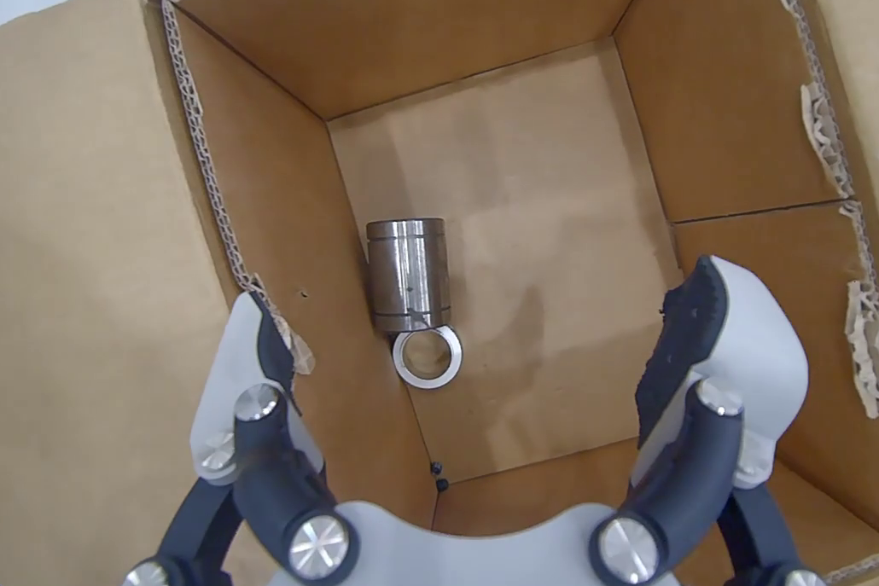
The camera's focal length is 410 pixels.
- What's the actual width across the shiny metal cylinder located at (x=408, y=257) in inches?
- 1.9 in.
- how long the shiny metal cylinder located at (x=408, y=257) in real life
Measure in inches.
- 2.7 in.
